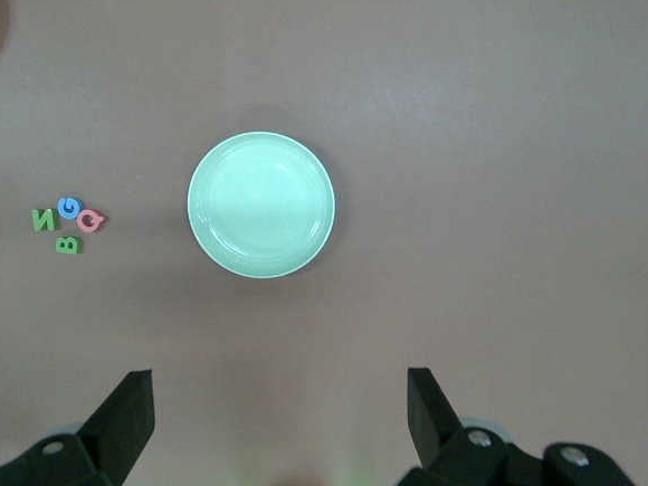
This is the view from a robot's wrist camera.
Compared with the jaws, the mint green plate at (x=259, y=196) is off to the left.
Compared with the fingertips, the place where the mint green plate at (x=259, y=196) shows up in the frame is higher.
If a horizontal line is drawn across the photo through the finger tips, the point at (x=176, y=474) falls below it.
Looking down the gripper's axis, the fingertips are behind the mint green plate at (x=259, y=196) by 17.4 inches.
